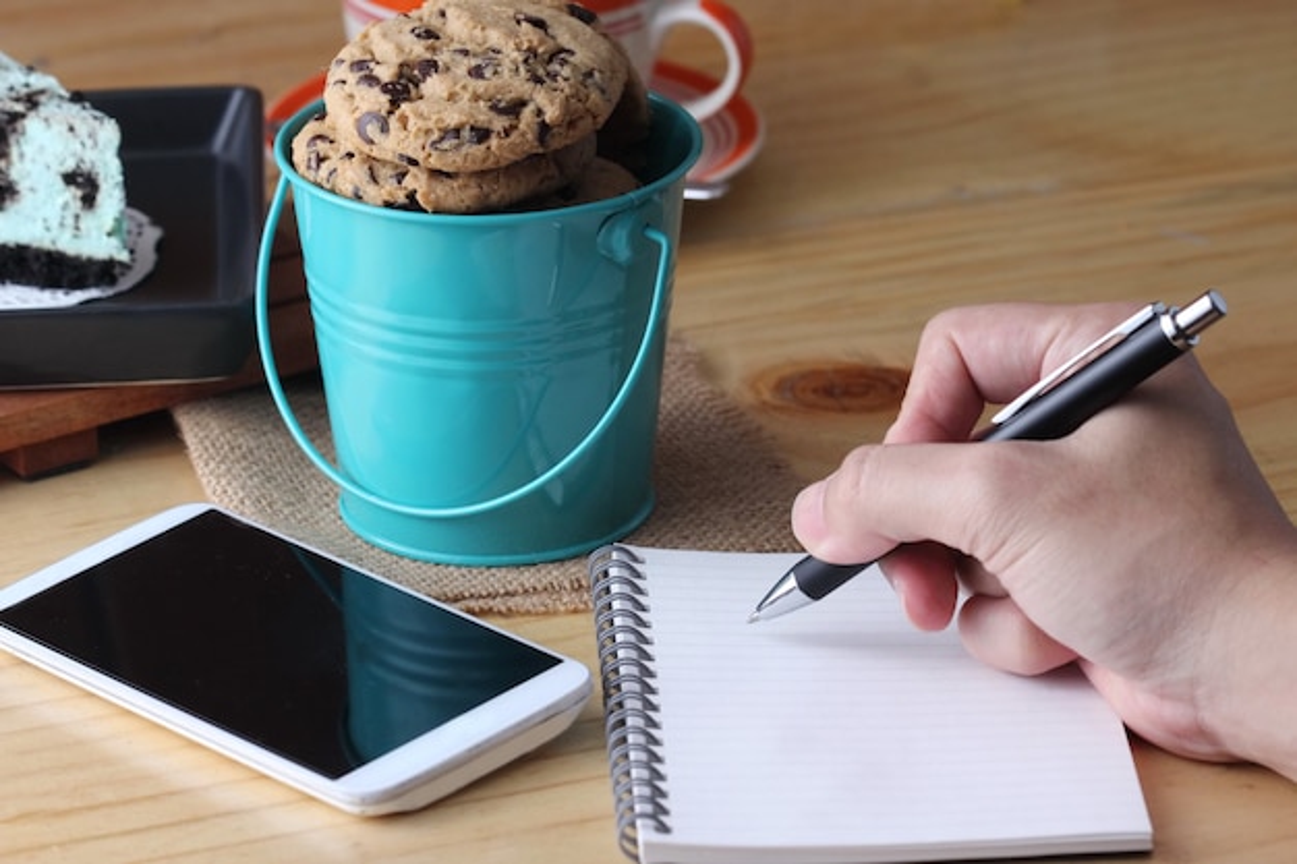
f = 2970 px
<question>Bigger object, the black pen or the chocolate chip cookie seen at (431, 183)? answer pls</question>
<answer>the black pen</answer>
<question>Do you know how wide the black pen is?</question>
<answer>0.5 in</answer>
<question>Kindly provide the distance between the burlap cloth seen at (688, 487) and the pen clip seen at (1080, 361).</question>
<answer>6.2 in</answer>
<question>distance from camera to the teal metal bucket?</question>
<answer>29.7 in</answer>
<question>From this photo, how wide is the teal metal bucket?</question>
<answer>5.0 in</answer>
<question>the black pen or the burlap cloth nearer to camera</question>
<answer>the black pen</answer>
